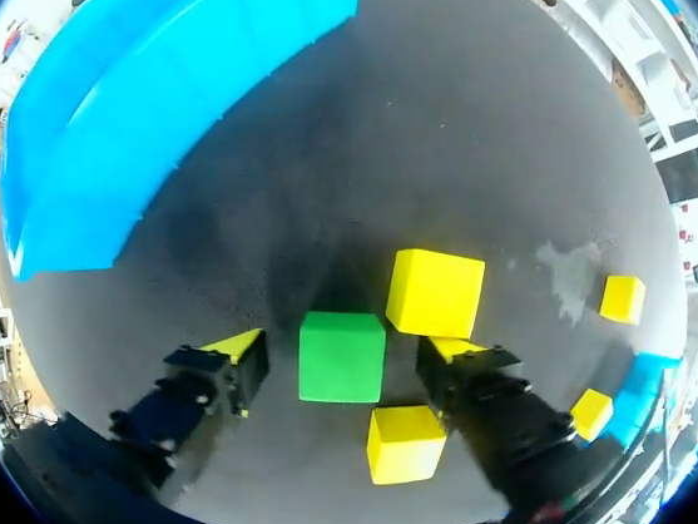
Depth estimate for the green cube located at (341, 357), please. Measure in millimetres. 85 millimetres
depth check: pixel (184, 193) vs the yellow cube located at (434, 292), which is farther pixel (184, 193)
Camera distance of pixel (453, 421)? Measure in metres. 0.067 metres
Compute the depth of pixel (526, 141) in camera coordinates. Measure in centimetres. 11.4 centimetres
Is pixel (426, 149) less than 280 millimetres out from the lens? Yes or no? yes
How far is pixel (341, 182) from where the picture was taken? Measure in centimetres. 11.2 centimetres
